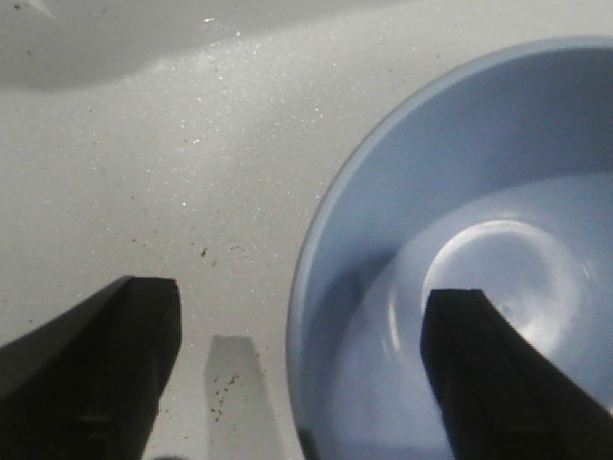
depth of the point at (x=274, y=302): 16 centimeters
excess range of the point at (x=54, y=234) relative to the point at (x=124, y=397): 9 centimeters
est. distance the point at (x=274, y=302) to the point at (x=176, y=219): 4 centimeters
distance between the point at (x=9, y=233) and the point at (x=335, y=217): 12 centimeters
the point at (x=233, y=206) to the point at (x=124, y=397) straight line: 9 centimeters
